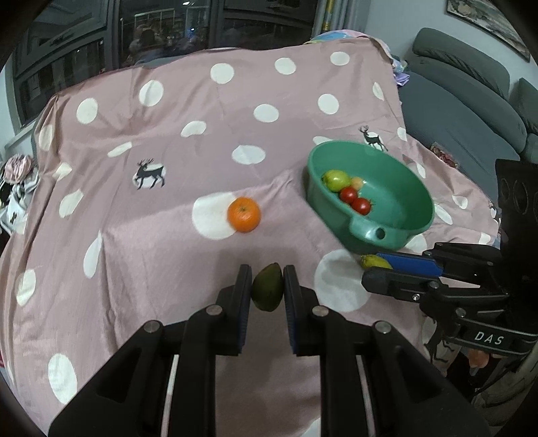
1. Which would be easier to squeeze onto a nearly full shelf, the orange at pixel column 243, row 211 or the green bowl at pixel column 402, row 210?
the orange
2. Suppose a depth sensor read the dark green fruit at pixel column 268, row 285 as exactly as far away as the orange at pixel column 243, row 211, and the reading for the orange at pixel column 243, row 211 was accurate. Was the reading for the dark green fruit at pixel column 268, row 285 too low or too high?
too high
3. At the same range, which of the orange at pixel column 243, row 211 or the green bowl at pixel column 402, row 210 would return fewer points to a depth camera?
the orange
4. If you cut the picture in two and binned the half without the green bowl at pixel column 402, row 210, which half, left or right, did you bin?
left
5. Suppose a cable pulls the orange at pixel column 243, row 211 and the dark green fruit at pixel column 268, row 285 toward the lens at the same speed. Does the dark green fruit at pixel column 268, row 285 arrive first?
yes
